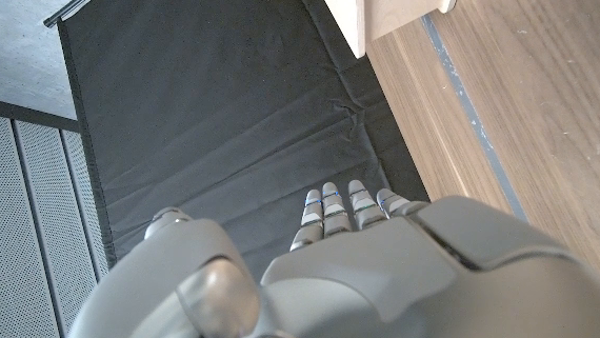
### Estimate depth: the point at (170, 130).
66.6 centimeters.

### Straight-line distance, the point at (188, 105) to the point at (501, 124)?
67.9 centimeters.

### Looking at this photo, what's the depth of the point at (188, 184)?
63.4 centimeters.

